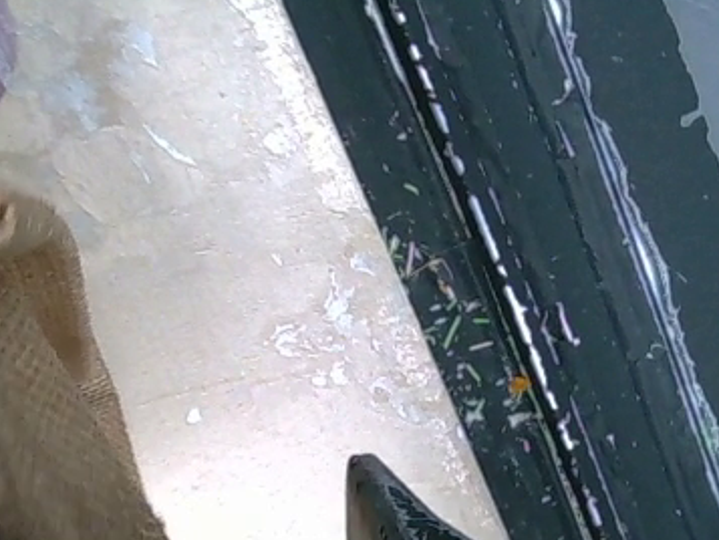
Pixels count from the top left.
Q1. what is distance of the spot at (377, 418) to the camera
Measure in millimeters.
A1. around 316 mm

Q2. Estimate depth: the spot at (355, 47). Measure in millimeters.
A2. around 313 mm

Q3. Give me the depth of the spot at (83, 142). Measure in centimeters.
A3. around 27.9 cm

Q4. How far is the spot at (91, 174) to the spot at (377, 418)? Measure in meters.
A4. around 0.145 m

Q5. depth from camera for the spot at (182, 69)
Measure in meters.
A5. around 0.291 m

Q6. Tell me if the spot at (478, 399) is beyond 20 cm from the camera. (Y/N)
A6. Y

